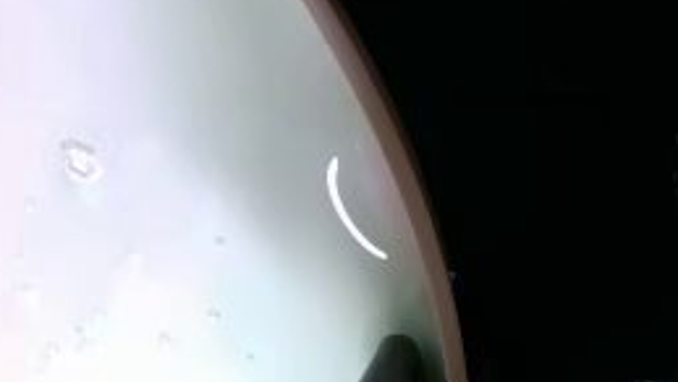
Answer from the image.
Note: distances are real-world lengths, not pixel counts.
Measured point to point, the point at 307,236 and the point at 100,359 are 3.9 centimetres apart.
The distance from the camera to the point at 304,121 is 10.0 centimetres.
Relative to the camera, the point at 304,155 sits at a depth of 10.2 centimetres.
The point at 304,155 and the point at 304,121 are 0.4 centimetres apart.
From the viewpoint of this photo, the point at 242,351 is 11.6 centimetres away.
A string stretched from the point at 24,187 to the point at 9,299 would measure 1.9 centimetres.
